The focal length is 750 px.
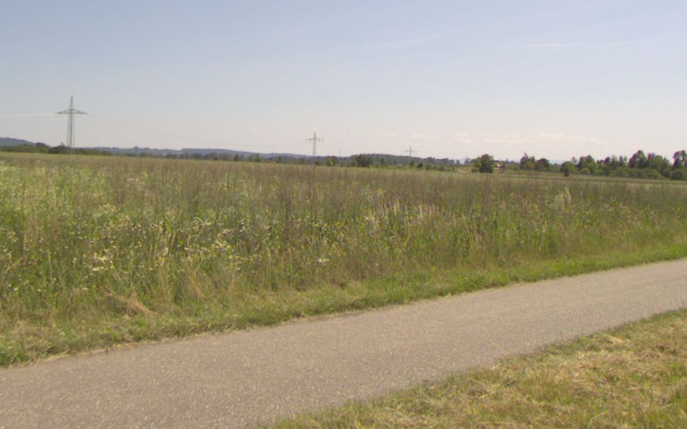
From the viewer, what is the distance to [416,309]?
35.4ft

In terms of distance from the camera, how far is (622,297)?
12685 mm

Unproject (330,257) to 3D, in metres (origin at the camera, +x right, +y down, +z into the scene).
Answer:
(-0.27, 0.70, 13.15)

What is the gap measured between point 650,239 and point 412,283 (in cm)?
1183

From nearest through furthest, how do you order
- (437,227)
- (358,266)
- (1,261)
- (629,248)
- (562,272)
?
(1,261) < (358,266) < (562,272) < (437,227) < (629,248)

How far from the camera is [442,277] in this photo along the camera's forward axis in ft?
42.9

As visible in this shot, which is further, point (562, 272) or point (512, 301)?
point (562, 272)

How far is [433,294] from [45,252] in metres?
6.40

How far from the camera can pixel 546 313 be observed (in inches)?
425

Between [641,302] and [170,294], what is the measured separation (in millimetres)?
6966

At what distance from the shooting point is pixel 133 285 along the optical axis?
945 centimetres

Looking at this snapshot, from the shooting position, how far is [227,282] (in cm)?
1042

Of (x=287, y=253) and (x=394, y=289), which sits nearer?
(x=394, y=289)

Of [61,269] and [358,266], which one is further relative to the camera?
[358,266]

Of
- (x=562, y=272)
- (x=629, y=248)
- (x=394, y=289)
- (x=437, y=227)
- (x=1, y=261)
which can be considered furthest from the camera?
(x=629, y=248)

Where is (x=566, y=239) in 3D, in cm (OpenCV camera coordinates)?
(490, 53, 1792)

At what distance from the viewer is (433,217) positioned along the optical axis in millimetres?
16313

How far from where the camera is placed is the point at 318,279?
1172cm

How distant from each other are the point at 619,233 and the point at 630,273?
662cm

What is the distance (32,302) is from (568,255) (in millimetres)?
12374

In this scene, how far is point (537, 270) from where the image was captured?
14777mm

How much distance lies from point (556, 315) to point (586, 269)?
5.48 m

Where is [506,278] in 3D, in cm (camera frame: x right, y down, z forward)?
(275, 105, 1368)
